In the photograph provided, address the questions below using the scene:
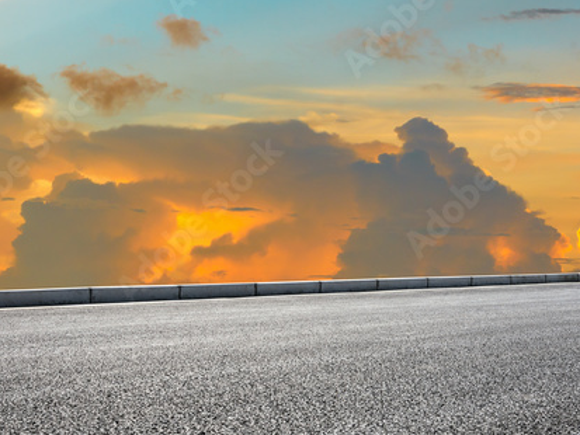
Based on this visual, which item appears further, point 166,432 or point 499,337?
point 499,337

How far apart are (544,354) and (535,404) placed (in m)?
3.45

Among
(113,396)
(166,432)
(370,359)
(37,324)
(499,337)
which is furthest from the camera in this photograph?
(37,324)

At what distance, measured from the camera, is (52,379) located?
8.88 meters

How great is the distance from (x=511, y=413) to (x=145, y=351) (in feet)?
16.9

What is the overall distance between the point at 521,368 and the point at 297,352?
2.49 m

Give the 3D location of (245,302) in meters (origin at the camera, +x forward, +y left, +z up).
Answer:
(21.13, 0.89, -1.70)

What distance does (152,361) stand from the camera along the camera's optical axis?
10.2m

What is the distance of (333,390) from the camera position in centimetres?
807

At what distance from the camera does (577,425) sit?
647 centimetres

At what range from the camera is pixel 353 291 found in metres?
26.3

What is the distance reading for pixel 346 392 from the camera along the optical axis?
800 cm

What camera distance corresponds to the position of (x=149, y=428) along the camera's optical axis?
6461 millimetres

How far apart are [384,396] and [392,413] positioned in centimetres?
79

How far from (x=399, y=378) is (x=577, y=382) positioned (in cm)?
145

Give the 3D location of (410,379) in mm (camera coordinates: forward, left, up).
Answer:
(8725, -1000, -1343)

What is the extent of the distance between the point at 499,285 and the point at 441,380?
858 inches

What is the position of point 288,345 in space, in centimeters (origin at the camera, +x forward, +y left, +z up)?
(1166, 1, -142)

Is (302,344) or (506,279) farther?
(506,279)

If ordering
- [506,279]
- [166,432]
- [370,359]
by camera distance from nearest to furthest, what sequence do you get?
[166,432] → [370,359] → [506,279]

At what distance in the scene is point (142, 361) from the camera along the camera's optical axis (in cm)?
1022

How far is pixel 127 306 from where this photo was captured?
19532 mm

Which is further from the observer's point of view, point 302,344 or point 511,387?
point 302,344
